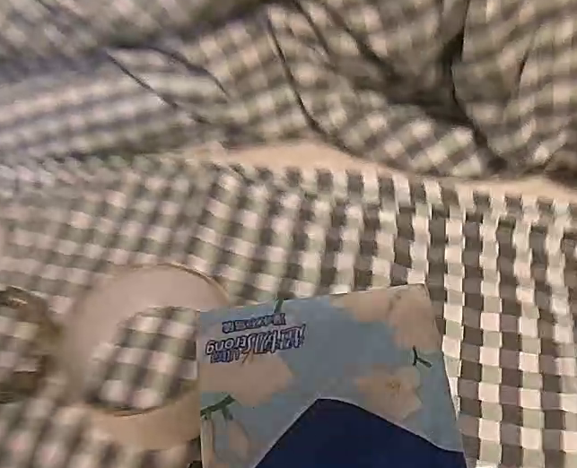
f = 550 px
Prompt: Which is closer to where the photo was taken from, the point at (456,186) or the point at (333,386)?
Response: The point at (333,386).

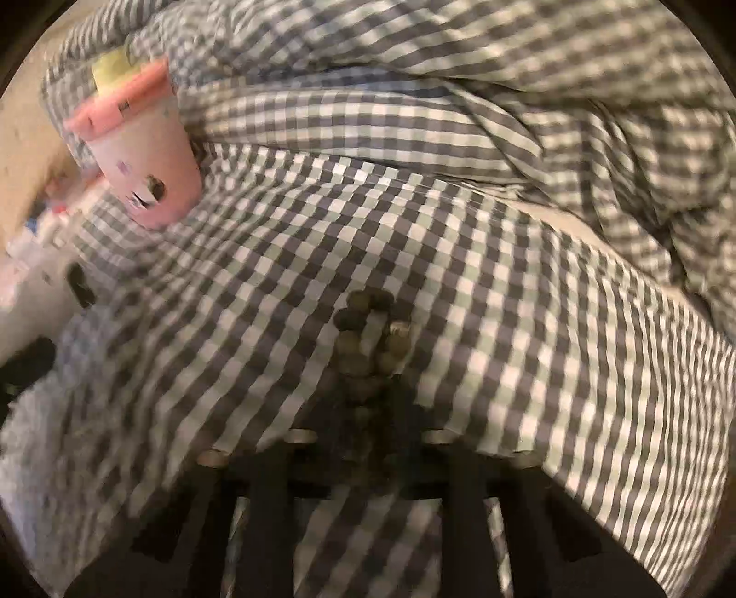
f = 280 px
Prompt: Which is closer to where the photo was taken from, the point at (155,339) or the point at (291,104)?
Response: The point at (155,339).

